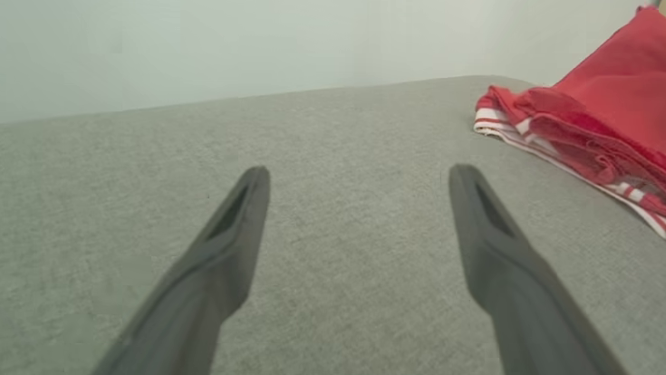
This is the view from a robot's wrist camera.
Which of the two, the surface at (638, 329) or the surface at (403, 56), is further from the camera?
I think the surface at (403, 56).
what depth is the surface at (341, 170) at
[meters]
Somewhere near 0.253 meters.
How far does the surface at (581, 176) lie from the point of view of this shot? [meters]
It's roughly 0.300 meters from the lens.
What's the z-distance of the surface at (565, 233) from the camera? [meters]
The depth is 0.233 meters.
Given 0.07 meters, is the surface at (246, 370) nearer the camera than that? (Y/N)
N.
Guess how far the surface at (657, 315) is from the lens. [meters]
Roughly 0.192 meters.
